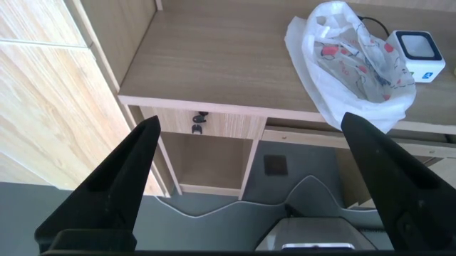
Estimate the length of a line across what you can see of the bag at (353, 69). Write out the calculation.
True size ≈ 28.4 cm
Endpoints: (309, 16), (397, 122)
Size in pixels = √((397 - 309)² + (122 - 16)²) = 138 px
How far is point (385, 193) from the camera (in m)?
0.093
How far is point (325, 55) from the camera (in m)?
0.581
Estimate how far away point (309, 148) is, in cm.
125.8
